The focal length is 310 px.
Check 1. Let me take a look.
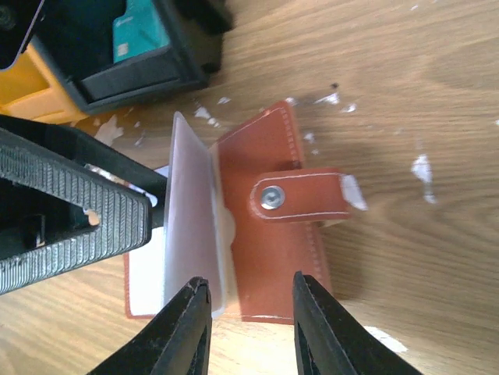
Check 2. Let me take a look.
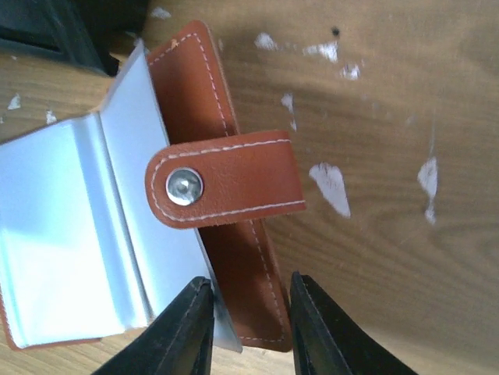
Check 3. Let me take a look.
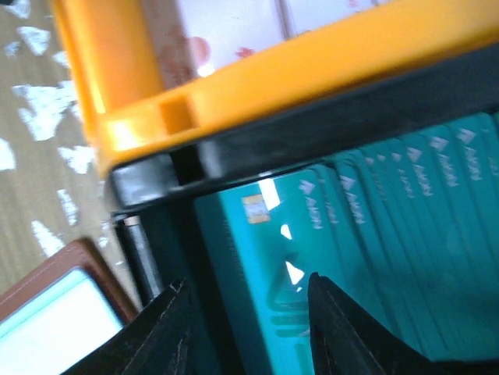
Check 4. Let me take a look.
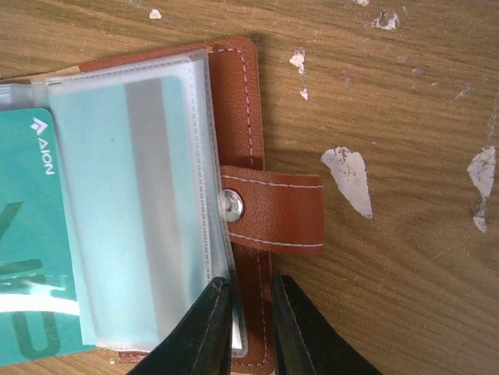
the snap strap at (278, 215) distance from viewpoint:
3.2 inches.
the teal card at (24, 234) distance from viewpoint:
4.0 inches.
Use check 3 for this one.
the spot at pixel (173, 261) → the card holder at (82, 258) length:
2.9 inches.
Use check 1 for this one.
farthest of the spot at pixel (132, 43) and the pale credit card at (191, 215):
The spot at pixel (132, 43).
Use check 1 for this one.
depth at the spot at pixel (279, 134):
5.7 inches.
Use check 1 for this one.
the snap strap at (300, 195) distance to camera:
4.8 inches.
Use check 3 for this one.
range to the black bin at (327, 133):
2.0 inches.
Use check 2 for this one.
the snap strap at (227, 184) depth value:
2.8 inches.
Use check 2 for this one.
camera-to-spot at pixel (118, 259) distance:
5.1 inches.
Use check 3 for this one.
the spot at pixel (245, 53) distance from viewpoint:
4.6 inches.
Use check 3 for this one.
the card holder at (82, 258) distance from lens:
6.1 inches.
